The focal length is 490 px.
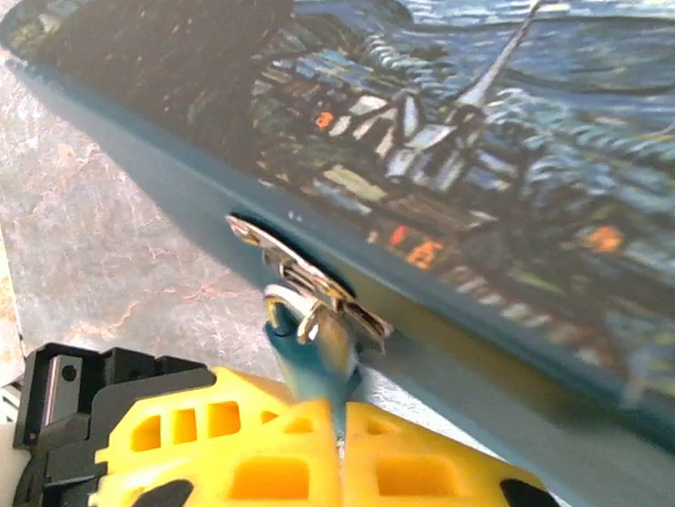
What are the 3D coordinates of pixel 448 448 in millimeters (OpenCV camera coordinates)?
(16, 29, 72)

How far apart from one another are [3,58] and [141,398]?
405mm

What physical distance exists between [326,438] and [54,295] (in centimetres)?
46.4

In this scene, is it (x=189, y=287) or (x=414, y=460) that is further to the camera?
(x=189, y=287)

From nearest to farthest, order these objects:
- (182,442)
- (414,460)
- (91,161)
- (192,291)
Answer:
(414,460), (182,442), (192,291), (91,161)

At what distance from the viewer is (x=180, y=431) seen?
5.59 inches

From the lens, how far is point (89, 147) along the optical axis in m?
0.360

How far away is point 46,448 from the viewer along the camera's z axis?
149mm

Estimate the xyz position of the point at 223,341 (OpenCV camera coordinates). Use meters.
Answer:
(-0.072, 0.056, 0.313)

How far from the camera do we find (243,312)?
29.5cm

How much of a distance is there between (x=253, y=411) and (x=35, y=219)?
40.4 cm

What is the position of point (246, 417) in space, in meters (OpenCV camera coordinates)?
(-0.026, 0.046, 0.139)

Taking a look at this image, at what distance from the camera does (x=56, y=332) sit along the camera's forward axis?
1.562 feet

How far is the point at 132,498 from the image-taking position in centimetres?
13.4

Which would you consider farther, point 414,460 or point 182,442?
point 182,442

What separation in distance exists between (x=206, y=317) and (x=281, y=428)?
251 mm

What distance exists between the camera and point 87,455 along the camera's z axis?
5.60 inches

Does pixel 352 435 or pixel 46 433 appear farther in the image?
pixel 46 433

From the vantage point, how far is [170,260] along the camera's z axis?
32.9 centimetres

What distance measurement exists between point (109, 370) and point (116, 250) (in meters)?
0.208

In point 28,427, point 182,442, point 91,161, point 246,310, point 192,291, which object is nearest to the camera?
point 182,442

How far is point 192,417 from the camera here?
144 mm
